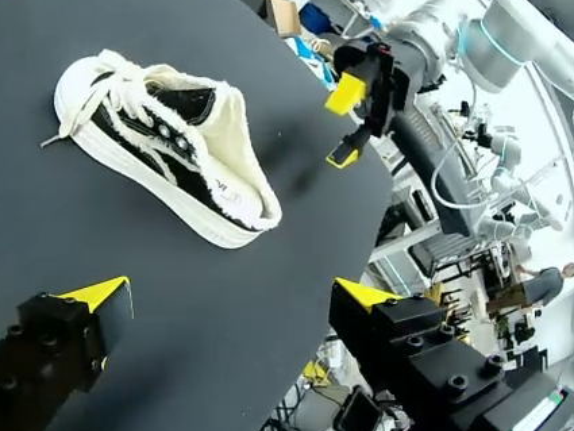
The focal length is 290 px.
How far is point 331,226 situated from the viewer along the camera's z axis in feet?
1.373

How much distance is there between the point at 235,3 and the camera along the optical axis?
1.948ft

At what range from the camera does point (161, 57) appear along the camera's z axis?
0.329 m

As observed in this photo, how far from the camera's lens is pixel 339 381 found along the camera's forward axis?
129.9 cm

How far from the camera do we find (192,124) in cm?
19.3

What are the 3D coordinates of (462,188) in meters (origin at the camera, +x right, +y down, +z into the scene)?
(1.045, -0.120, 1.450)

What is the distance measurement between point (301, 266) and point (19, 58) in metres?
0.428

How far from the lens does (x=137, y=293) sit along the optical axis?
0.206 m

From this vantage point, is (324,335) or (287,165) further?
(287,165)

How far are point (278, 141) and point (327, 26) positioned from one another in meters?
4.181

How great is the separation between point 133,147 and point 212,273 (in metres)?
0.137

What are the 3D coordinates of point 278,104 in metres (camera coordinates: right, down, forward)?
(-0.010, -0.190, 0.468)

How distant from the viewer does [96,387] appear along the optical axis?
152mm

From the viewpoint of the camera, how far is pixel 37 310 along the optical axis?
0.053 metres

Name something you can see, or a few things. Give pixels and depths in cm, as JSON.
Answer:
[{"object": "shoe", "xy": [168, 142], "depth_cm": 20.0}]

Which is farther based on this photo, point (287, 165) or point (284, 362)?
point (287, 165)

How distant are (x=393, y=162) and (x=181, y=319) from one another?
4.327ft

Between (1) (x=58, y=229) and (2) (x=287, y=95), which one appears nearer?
(1) (x=58, y=229)
